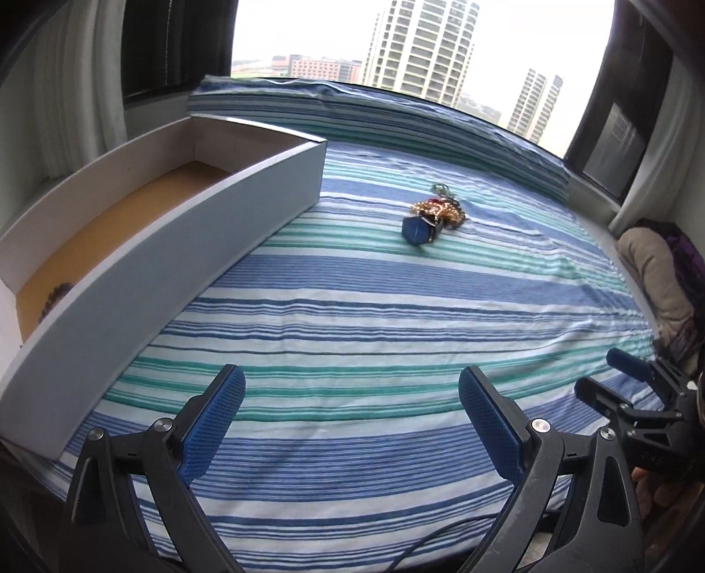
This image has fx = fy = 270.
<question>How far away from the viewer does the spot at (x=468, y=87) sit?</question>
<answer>635 millimeters</answer>
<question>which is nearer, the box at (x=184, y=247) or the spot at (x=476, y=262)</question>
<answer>the box at (x=184, y=247)</answer>
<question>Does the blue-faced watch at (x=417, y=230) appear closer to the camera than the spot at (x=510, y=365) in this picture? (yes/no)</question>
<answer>no</answer>
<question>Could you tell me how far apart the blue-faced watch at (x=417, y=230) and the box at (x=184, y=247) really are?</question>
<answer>283 millimeters</answer>
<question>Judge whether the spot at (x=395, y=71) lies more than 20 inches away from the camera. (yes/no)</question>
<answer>yes</answer>
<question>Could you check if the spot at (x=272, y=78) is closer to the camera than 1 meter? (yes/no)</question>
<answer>yes</answer>
